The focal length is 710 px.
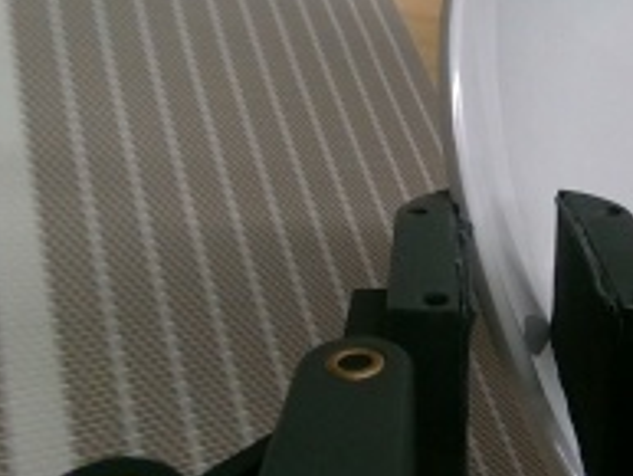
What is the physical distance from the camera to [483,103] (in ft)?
0.335

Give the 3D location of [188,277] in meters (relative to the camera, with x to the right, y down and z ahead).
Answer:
(-0.032, 0.010, 0.195)

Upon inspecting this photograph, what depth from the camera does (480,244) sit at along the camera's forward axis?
0.094m

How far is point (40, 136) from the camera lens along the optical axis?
20.0 cm

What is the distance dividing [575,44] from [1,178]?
14.1cm

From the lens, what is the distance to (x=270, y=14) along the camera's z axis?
0.267 metres

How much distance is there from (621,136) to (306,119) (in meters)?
0.118

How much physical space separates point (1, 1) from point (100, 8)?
0.088 feet

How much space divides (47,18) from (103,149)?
4.8cm

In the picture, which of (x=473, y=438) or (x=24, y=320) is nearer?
(x=24, y=320)

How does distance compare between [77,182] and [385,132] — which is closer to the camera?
[77,182]

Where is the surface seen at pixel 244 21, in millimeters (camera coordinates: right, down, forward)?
(-24, -77, 259)

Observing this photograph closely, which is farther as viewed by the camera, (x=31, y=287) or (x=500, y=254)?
(x=31, y=287)

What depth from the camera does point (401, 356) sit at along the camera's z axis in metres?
0.069

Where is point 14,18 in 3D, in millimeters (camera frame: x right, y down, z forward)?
(-83, -62, 217)

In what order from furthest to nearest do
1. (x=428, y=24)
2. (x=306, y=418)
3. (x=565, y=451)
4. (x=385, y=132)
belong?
(x=428, y=24), (x=385, y=132), (x=565, y=451), (x=306, y=418)

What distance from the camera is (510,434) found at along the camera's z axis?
0.209 metres

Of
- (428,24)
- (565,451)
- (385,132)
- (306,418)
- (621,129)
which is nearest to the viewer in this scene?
(306,418)

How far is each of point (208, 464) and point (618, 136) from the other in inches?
4.72

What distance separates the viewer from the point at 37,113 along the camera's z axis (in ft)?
0.667

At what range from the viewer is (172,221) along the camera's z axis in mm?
202

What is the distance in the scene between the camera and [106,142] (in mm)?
207

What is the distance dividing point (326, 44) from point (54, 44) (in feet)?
0.316
